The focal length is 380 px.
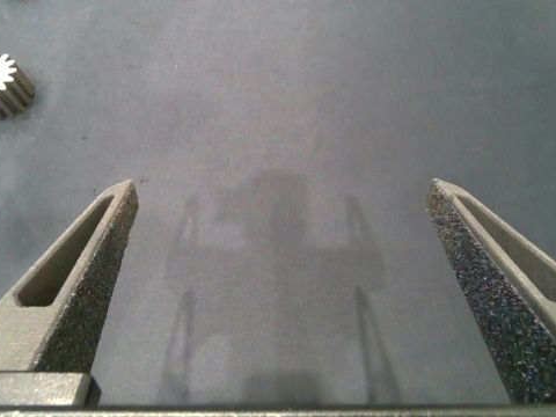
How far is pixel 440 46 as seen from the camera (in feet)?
1.021

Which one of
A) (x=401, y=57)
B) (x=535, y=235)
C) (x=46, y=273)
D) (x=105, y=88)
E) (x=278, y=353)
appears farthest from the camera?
(x=401, y=57)

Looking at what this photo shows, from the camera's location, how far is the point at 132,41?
0.976 feet

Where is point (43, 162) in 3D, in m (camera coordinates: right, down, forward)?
(-0.165, -0.032, 0.252)

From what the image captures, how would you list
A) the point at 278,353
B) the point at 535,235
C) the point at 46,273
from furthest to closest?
1. the point at 535,235
2. the point at 278,353
3. the point at 46,273

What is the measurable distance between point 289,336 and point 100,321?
145 mm

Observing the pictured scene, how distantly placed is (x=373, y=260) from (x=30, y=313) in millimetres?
201

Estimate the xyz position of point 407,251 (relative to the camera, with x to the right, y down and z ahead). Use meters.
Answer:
(0.080, 0.027, 0.243)

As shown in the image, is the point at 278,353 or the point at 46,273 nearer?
the point at 46,273

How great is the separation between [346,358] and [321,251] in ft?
0.208

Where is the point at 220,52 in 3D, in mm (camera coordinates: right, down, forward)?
(-46, -124, 297)

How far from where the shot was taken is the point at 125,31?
301 millimetres

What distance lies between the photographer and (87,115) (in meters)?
0.269

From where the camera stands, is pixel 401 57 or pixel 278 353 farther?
pixel 401 57

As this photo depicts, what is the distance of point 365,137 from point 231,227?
0.116 metres

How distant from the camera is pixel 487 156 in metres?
0.274

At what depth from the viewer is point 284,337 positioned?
21.8 centimetres

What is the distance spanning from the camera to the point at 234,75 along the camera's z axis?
28.9 cm

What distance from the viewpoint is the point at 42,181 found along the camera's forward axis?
0.246 m

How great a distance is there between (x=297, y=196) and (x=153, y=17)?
0.200 meters

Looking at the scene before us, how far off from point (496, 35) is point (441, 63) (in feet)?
0.189

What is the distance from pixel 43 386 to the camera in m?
0.058
